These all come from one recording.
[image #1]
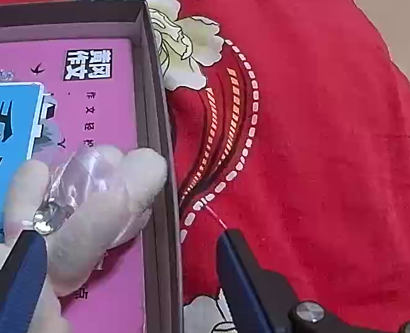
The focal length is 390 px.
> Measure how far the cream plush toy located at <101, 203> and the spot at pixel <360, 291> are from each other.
Taking depth into account, the cream plush toy located at <101, 203> and the spot at pixel <360, 291> are 143 mm apart.
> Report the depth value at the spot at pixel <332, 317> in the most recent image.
The spot at pixel <332, 317> in the most recent image sits 80 mm from the camera.
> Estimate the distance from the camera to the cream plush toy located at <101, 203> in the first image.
The camera sees the cream plush toy located at <101, 203> in the first image at a depth of 129 mm.
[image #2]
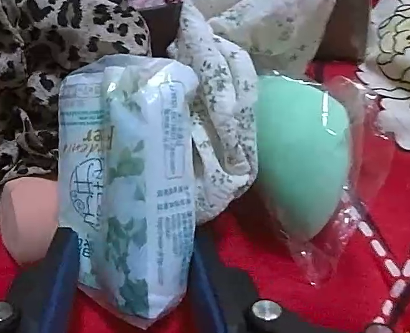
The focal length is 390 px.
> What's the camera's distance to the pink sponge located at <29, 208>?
The camera sees the pink sponge located at <29, 208> at a depth of 130 mm.
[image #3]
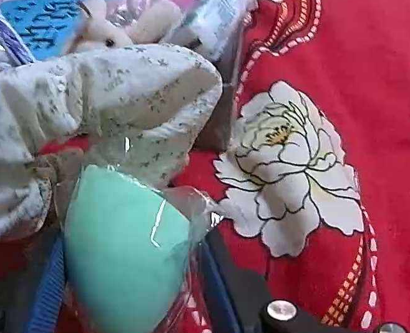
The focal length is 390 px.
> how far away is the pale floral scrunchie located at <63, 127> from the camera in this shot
The picture puts the pale floral scrunchie located at <63, 127> at a depth of 98 mm.
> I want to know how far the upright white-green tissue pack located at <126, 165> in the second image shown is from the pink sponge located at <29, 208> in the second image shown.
Taking depth into account, the upright white-green tissue pack located at <126, 165> in the second image shown and the pink sponge located at <29, 208> in the second image shown are 56 mm apart.
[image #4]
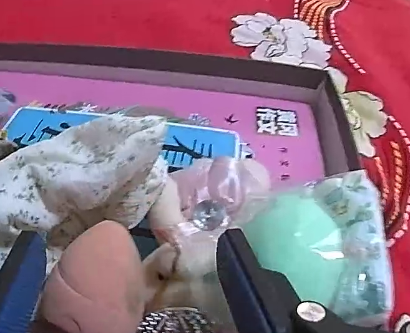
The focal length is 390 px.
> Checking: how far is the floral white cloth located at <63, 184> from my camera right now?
The camera's distance to the floral white cloth located at <63, 184> comes out to 127 mm.
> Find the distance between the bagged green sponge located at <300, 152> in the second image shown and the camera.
The picture puts the bagged green sponge located at <300, 152> in the second image shown at a depth of 115 mm.
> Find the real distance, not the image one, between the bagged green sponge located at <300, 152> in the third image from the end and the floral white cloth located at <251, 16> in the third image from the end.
Straight-line distance, the bagged green sponge located at <300, 152> in the third image from the end to the floral white cloth located at <251, 16> in the third image from the end: 44 mm.
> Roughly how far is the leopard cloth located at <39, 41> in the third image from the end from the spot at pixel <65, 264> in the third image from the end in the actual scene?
distance from the leopard cloth located at <39, 41> in the third image from the end to the spot at pixel <65, 264> in the third image from the end is roughly 74 mm
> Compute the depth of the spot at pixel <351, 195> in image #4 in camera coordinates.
The spot at pixel <351, 195> in image #4 sits 166 mm from the camera.
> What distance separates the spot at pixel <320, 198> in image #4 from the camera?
The spot at pixel <320, 198> in image #4 appears at a camera distance of 174 mm.
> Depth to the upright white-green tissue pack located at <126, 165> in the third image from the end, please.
Measured from the camera, the upright white-green tissue pack located at <126, 165> in the third image from the end is 99 mm away.
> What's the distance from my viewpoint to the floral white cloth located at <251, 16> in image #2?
The distance between the lens and the floral white cloth located at <251, 16> in image #2 is 111 mm.
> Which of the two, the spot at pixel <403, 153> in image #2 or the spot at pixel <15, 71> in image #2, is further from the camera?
In terms of distance to the camera, between the spot at pixel <403, 153> in image #2 and the spot at pixel <15, 71> in image #2 the larger belongs to the spot at pixel <403, 153> in image #2.
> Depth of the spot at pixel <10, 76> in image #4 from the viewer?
The spot at pixel <10, 76> in image #4 appears at a camera distance of 296 mm.
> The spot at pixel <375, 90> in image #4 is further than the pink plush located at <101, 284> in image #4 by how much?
Seen from the camera, the spot at pixel <375, 90> in image #4 lies further off than the pink plush located at <101, 284> in image #4 by about 189 mm.
